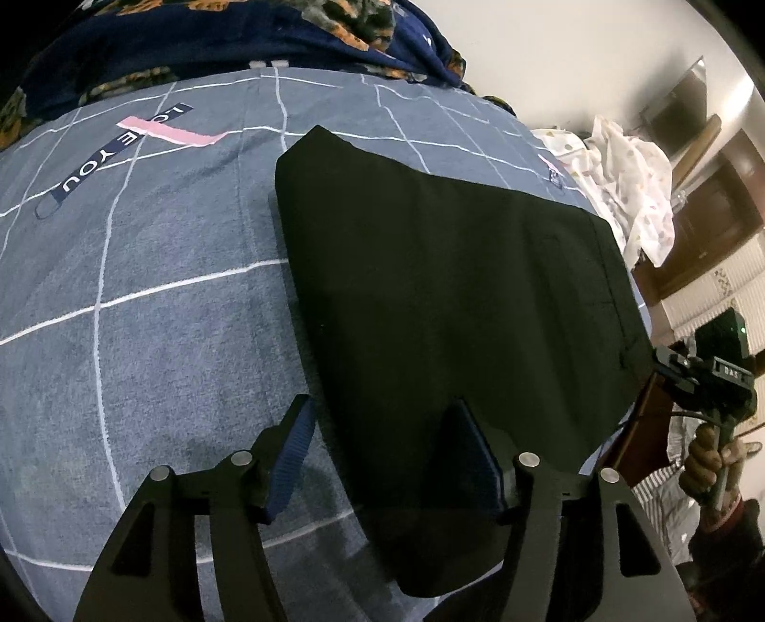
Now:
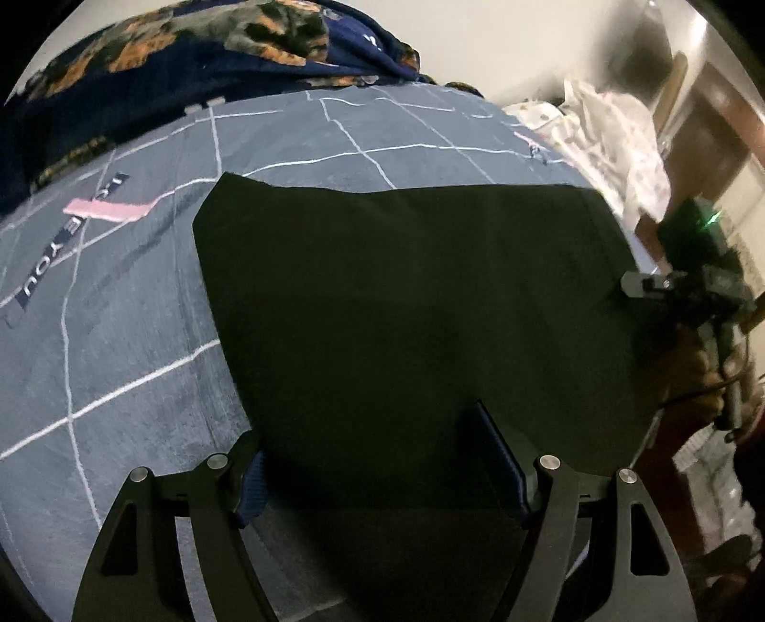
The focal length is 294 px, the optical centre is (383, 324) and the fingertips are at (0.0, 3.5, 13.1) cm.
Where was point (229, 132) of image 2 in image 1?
[293, 94]
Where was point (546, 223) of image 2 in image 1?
[555, 235]
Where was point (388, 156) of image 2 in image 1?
[429, 150]
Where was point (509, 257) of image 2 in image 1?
[522, 253]
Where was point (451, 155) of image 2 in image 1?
[480, 162]
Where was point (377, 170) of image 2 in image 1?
[419, 159]
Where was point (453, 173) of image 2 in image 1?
[481, 178]
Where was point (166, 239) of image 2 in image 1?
[230, 169]
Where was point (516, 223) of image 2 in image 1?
[531, 229]
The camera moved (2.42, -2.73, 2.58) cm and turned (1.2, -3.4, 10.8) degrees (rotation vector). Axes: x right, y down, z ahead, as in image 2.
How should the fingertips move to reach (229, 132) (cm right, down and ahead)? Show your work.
In image 1: (293, 94)
Lens distortion: too large to triangulate
Estimated depth ~ 20.4 cm
Right of the camera ~ -14.4 cm
Down from the camera ~ -17.9 cm
Offset = (right, down, depth) - fingertips = (-14.4, -17.9, 20.4) - (0.0, 3.5, 13.1) = (-14.4, -21.4, 7.3) cm
Between the fingers? no
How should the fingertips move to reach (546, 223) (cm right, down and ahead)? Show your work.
In image 1: (555, 235)
Lens distortion: too large to triangulate
Estimated depth ~ 17.7 cm
Right of the camera ~ 11.6 cm
Down from the camera ~ -7.1 cm
Offset = (right, down, depth) - fingertips = (11.6, -7.1, 17.7) - (0.0, 3.5, 13.1) = (11.6, -10.6, 4.6) cm
Between the fingers? no
